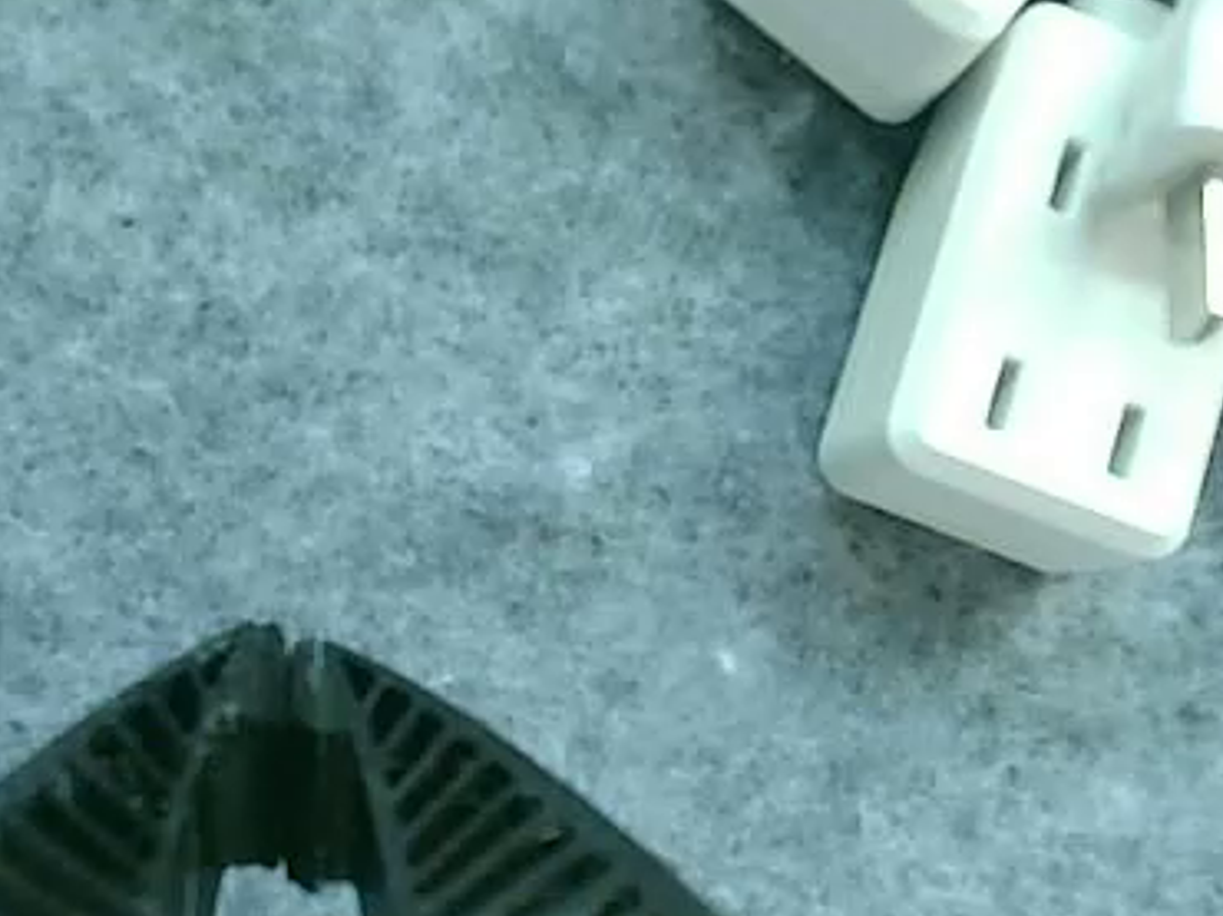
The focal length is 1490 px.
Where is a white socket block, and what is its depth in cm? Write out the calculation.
Position in the image: (1023, 405)
Edge pixels: (984, 547), (1160, 7)
Size in the image = sqrt((1160 - 984)**2 + (547 - 7)**2) = 568 px
Real size ~ 5.4 cm
Distance from the camera = focal length * real size / size in the image = 1490 * 5.4 / 568 = 14.2 cm
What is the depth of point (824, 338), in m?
0.148
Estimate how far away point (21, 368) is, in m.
0.142
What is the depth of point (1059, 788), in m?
0.142
